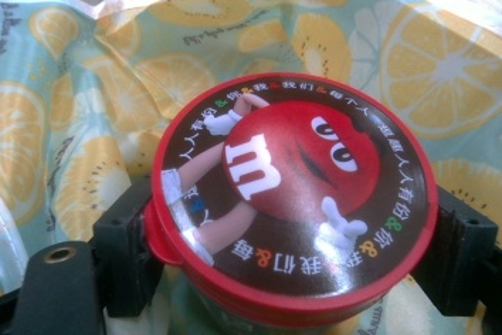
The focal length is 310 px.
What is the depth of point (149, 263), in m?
0.071
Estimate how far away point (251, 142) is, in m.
0.070
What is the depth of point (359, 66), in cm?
12.3
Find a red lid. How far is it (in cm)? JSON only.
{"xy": [291, 210], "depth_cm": 6.1}
